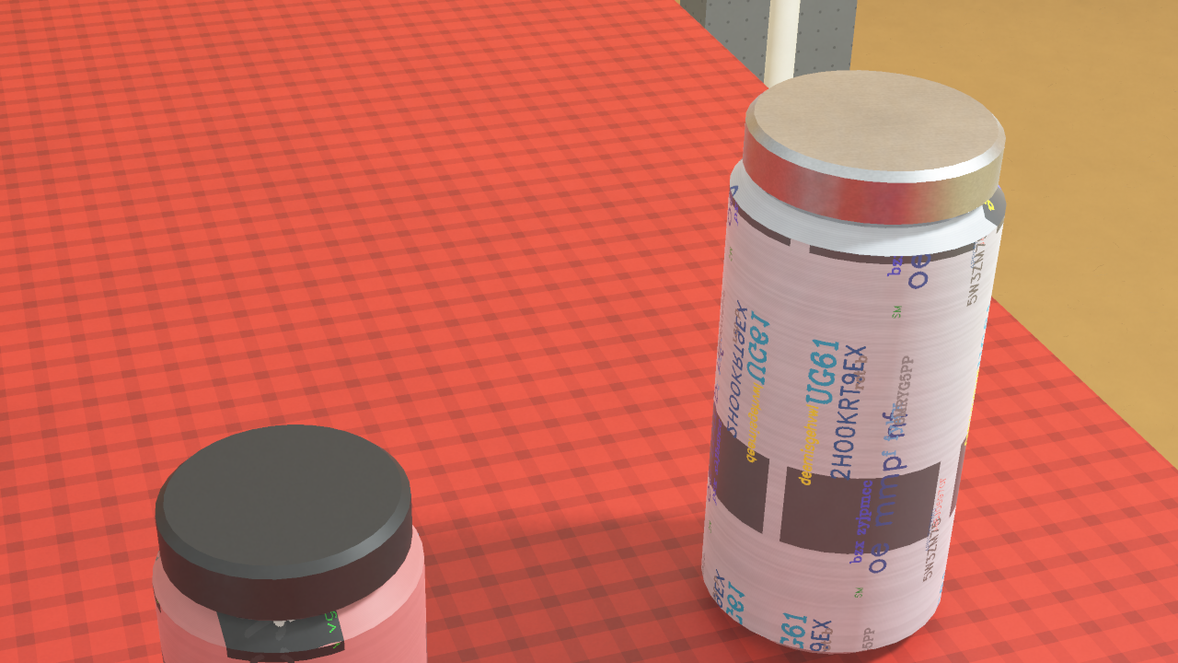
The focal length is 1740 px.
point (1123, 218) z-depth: 2042 millimeters
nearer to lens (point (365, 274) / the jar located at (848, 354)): The jar located at (848, 354)
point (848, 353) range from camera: 428 millimeters
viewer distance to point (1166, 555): 527 millimeters
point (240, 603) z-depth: 366 millimeters
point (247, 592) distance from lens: 364 millimeters
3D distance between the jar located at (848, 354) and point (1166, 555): 161 millimeters
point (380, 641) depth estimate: 381 millimeters
